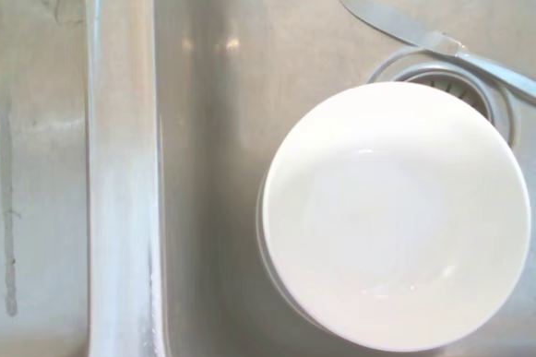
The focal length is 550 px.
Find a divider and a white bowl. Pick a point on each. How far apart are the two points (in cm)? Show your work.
Divider: at (121, 201), depth ≈ 21.9 cm
White bowl: at (398, 210), depth ≈ 33.1 cm
Gap in the image plane ≈ 14.0 cm
Depth gap = 33.1 - 21.9 = 11.2 cm
Straight-line distance = sqrt(gap in the image plane^2 + depth gap^2) = sqrt(14.0^2 + 11.2^2) = 17.9 cm
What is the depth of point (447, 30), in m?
0.418
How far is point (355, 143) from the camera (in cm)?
32.5
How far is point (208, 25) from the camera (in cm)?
41.4
